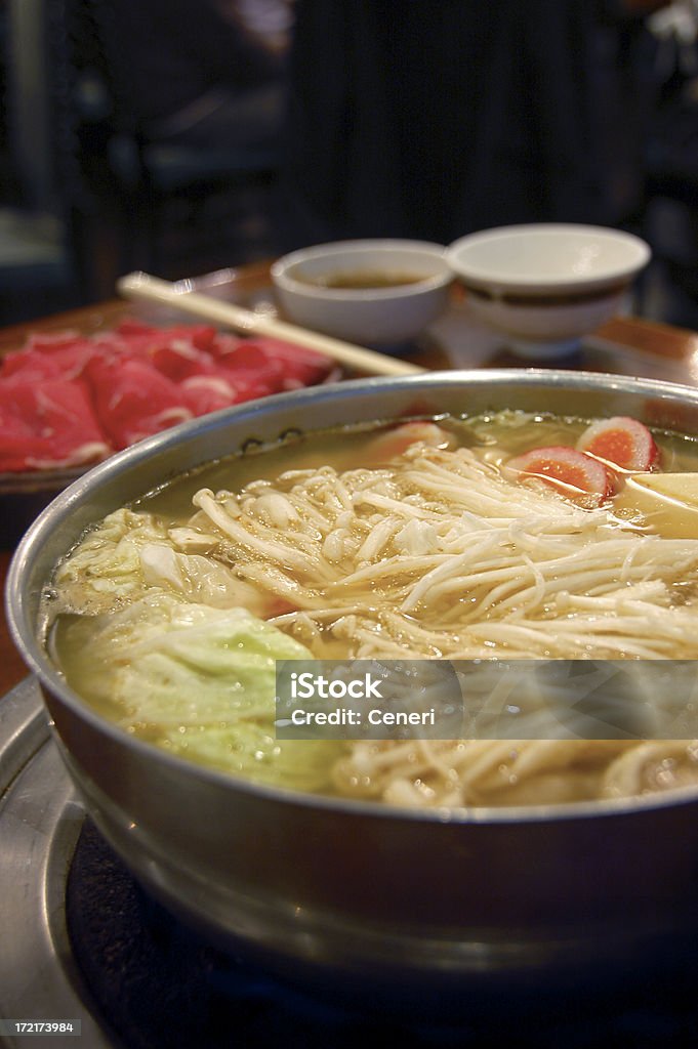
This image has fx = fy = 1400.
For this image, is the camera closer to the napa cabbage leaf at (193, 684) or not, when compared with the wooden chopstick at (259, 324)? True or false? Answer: True
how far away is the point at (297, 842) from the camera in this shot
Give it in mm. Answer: Estimated at 419 millimeters.
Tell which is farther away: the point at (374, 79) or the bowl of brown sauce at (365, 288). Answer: The point at (374, 79) is the farther one.
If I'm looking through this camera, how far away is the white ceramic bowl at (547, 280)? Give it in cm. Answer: Somewhere near 75.6 centimeters.
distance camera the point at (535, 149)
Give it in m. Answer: About 1.021 meters from the camera.
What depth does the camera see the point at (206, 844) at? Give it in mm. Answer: Estimated at 431 millimeters.
